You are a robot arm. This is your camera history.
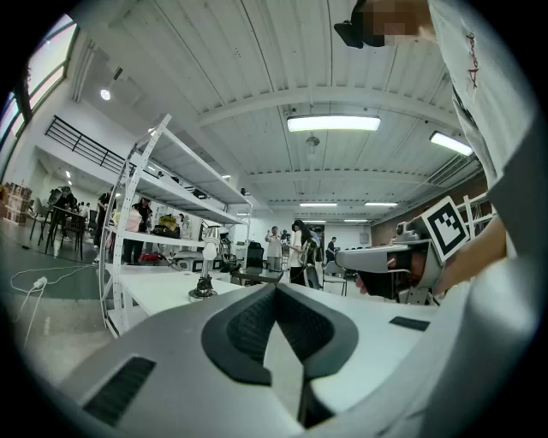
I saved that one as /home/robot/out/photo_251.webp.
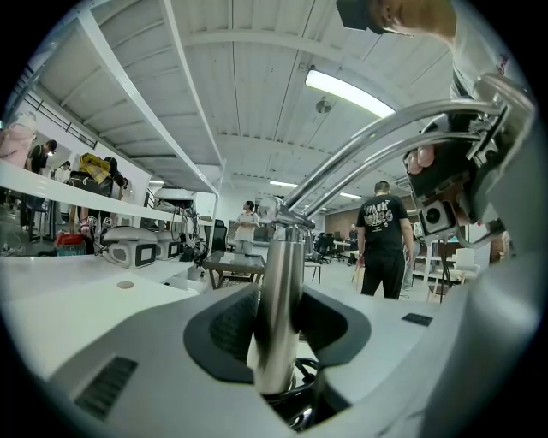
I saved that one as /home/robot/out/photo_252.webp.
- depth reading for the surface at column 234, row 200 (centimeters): 442
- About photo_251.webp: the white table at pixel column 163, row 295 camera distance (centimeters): 47
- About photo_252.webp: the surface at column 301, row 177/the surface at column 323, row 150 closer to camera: surface at column 323, row 150
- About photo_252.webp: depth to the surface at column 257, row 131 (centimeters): 217
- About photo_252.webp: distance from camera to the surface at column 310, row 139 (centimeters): 226
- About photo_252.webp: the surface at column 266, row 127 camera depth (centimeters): 204
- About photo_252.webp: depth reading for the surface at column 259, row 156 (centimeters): 303
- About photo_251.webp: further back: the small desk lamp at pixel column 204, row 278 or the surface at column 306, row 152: surface at column 306, row 152
